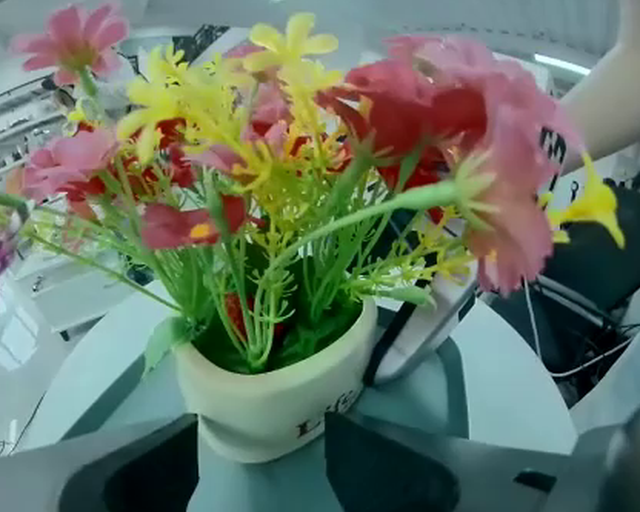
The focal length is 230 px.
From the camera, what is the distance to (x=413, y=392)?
6.43 inches

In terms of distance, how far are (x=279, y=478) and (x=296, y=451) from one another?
2.0 cm

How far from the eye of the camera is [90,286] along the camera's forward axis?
29.23 inches

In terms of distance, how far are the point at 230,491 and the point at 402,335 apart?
0.133m

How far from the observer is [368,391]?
15.9 cm

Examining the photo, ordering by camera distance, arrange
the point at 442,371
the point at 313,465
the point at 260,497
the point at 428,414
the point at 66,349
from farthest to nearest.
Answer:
the point at 66,349
the point at 442,371
the point at 428,414
the point at 313,465
the point at 260,497

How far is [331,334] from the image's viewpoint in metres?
0.117

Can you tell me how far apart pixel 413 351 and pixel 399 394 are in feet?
0.219

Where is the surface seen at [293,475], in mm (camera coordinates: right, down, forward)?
(-9, 126, 98)

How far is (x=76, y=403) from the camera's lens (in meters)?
0.088

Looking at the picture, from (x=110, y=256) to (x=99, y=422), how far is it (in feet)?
3.540

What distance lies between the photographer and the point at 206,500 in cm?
7.3

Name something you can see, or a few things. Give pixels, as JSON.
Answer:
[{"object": "pot", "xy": [273, 380]}]

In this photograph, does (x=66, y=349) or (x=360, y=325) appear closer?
(x=360, y=325)

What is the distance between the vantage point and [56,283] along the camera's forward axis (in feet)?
2.063

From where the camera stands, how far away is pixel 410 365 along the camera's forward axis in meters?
0.123

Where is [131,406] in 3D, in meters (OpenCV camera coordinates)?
(-0.132, 0.105, 0.108)

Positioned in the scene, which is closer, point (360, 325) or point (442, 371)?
point (360, 325)
